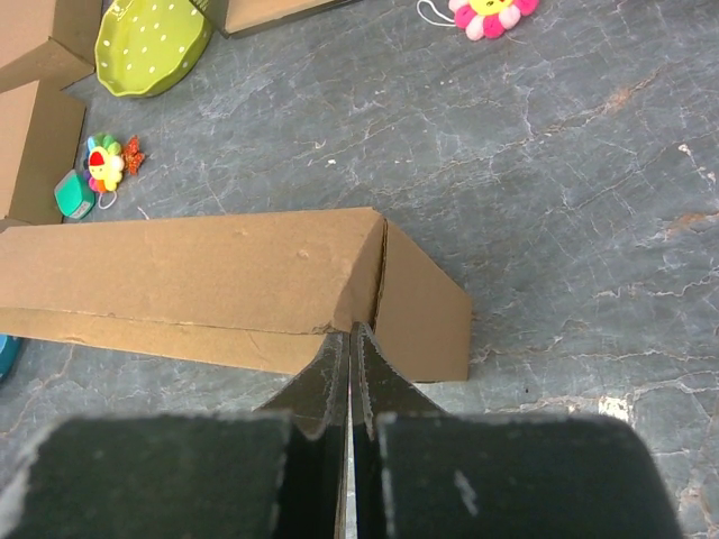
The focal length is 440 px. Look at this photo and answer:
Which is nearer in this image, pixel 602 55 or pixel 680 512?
pixel 680 512

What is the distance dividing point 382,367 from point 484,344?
23.0 centimetres

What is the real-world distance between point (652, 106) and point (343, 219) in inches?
10.39

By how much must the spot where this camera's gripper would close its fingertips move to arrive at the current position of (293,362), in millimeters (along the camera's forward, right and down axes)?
(11, -21, 13)

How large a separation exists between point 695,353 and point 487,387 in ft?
0.413

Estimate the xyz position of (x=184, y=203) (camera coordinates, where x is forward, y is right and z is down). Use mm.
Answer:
(473, -187, -72)

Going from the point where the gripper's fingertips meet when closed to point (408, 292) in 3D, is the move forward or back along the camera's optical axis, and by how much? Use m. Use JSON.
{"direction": "forward", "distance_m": 0.039}

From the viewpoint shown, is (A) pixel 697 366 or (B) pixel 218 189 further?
(B) pixel 218 189

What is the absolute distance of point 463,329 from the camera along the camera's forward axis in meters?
0.297

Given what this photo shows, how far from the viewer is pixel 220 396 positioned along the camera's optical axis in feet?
1.312

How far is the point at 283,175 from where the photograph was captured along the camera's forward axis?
0.422m

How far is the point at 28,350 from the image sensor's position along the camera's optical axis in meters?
0.534

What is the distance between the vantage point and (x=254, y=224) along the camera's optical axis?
0.182m

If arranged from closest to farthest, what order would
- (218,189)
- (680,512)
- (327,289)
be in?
1. (327,289)
2. (680,512)
3. (218,189)

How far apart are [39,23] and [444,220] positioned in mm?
603

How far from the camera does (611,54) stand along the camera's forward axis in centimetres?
31.7

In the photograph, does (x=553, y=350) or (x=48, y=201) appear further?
(x=48, y=201)

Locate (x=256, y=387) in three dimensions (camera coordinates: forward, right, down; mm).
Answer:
(386, -89, 103)

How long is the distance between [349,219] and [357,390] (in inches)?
3.42

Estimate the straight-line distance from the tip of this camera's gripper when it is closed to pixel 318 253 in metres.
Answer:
0.031

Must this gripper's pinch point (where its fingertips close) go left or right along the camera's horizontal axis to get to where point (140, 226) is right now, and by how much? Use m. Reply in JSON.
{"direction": "left", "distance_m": 0.102}

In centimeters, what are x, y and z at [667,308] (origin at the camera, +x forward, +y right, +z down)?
(27.1, 19.4, 2.4)

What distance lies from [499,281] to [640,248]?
92mm

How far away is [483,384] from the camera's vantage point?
30.8 centimetres

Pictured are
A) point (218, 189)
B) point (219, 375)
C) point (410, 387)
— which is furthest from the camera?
point (218, 189)

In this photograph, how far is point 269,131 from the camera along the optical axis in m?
0.443

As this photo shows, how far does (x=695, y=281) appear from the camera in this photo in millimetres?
268
